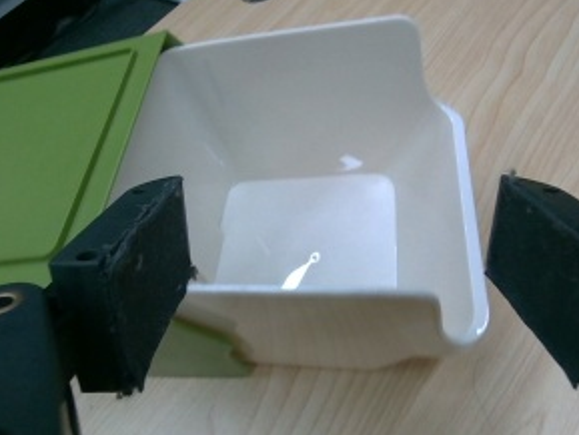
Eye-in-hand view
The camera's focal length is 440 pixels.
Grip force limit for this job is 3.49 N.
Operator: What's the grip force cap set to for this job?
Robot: The grip force cap is 3.49 N.
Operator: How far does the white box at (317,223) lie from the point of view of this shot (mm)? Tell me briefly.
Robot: Estimated at 279 millimeters.
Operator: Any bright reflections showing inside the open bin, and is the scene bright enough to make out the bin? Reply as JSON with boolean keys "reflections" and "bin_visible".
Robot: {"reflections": true, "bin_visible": true}
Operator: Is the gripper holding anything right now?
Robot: No, the jaws are open and don't appear to be gripping anything.
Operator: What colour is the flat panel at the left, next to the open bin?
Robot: Olive green
